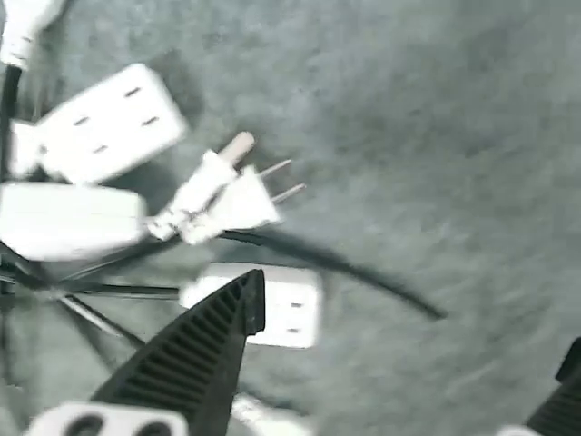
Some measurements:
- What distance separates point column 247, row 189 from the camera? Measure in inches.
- Estimated at 6.9 in.
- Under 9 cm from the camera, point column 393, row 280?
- No.
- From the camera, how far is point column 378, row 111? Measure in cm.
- It's roughly 17.4 cm from the lens.
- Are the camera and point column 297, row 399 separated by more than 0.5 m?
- No.
